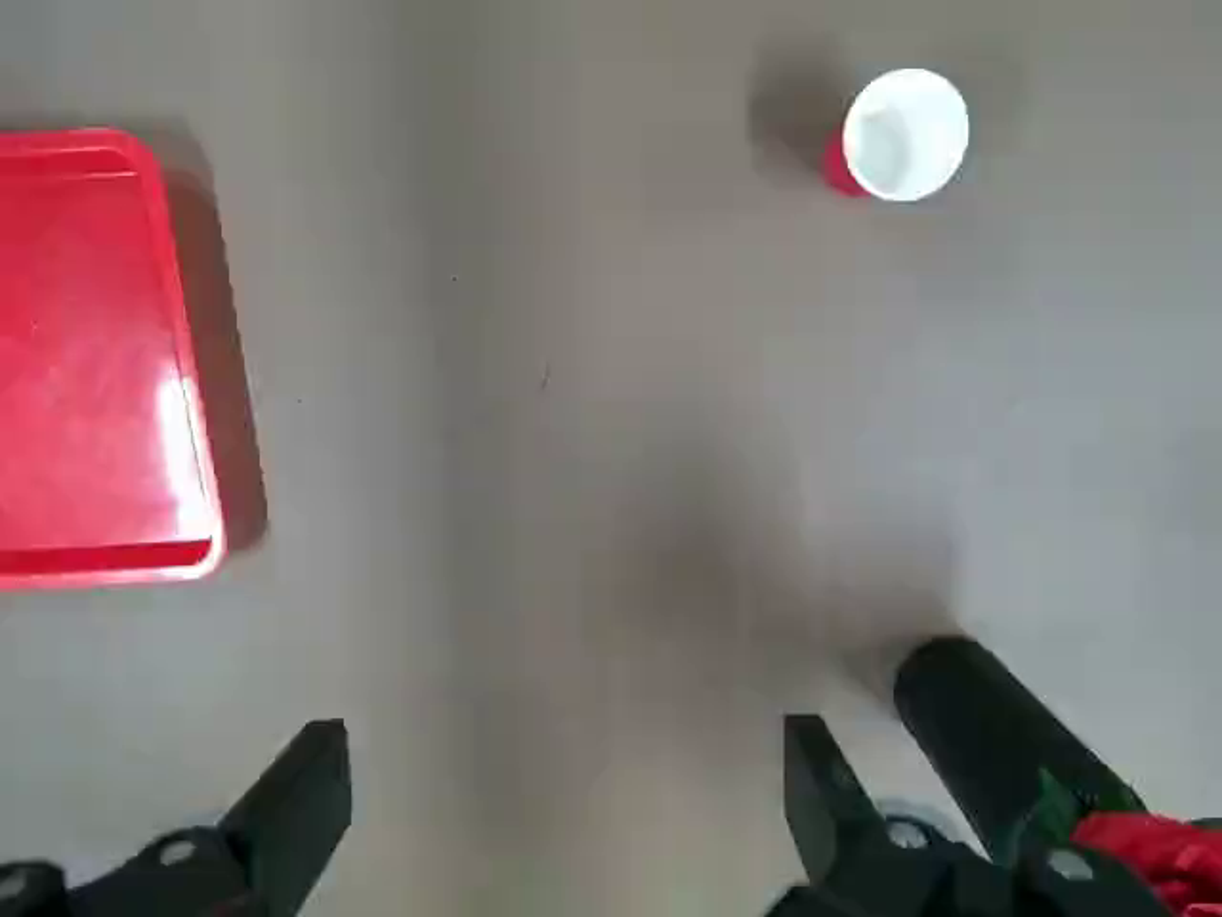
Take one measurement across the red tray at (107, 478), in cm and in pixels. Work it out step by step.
Actual size ≈ 33.9 cm
Opposite edges: (112, 130), (112, 581)
Size in the image = 581 - 130 = 451 px
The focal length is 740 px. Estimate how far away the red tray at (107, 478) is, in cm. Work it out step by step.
Depth = focal length * actual size / size in the image = 740 * 33.9 / 451 = 55.6 cm
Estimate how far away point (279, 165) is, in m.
0.538
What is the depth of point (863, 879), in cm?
8.7
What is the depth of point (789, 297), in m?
0.555
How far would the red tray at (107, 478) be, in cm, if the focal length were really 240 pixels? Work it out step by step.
Depth = focal length * actual size / size in the image = 240 * 33.9 / 451 = 18.0 cm
